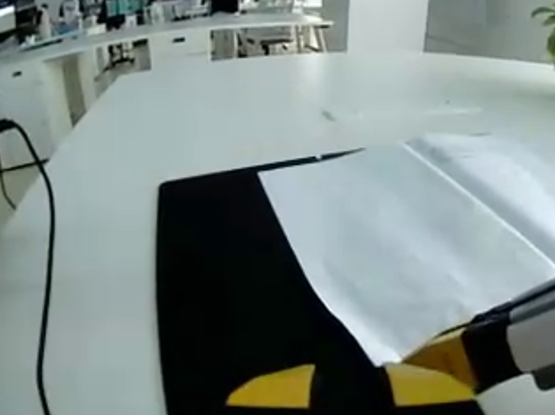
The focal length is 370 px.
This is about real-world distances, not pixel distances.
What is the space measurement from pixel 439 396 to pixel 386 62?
1024 millimetres

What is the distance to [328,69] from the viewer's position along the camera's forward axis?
874 millimetres

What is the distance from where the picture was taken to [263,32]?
3.895 metres

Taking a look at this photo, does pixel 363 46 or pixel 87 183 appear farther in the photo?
pixel 363 46

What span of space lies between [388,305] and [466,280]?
6.4 cm

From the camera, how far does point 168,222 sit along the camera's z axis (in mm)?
342

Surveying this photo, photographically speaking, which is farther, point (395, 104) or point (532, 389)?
point (395, 104)

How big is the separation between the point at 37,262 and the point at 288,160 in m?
0.299

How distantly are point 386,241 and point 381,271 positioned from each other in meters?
0.037

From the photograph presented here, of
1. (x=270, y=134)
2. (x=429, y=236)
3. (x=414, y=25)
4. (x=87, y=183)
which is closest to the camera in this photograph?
(x=429, y=236)

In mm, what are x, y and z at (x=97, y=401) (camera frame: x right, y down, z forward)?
(-116, 117, 186)

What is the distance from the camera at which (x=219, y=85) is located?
2.538 feet

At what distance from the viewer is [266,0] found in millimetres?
4424

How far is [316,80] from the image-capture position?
0.771 meters

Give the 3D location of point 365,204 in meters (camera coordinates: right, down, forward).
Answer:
(0.082, -0.002, 0.340)

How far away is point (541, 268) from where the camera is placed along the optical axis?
234 millimetres

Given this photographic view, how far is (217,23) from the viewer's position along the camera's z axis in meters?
2.295

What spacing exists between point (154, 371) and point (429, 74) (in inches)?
35.11

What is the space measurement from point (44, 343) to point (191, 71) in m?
0.840

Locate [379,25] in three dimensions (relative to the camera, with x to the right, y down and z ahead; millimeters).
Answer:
(781, -1490, 2678)

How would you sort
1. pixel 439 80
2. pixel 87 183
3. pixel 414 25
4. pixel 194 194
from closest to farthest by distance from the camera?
pixel 194 194
pixel 87 183
pixel 439 80
pixel 414 25

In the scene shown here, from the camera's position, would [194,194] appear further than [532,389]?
Yes

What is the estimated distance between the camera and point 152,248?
31.1 centimetres
